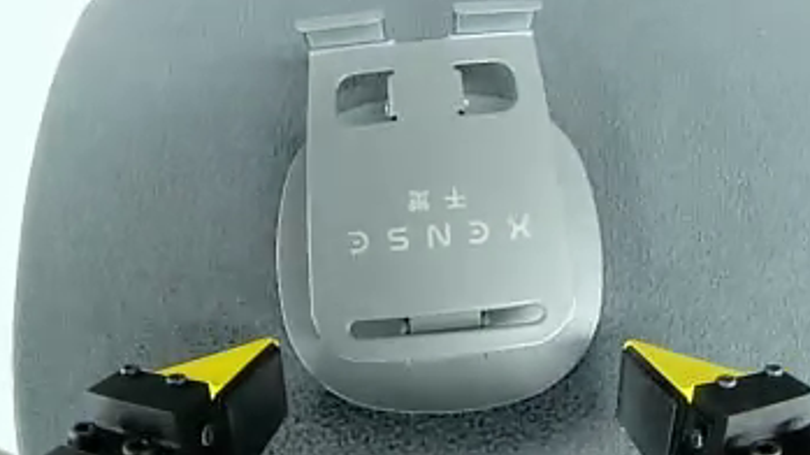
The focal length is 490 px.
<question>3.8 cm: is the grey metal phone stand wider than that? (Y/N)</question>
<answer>Y</answer>
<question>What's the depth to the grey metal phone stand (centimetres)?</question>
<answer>10.4 cm</answer>
